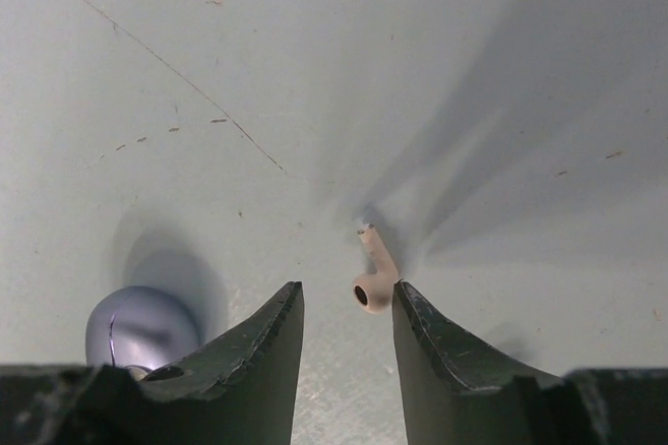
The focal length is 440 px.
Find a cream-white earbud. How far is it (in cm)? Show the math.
Location: (374, 278)
Endpoints: (373, 313), (381, 236)
Apparent span = √((381 − 373)² + (313 − 236)²) = 77 px
Actual span ≈ 3.0 cm
Depth = focal length × actual span ÷ apparent span = 440 × 3.0 ÷ 77 = 17.1 cm
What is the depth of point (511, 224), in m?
0.144
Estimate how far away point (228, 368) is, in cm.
7.5
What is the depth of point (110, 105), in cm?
16.4
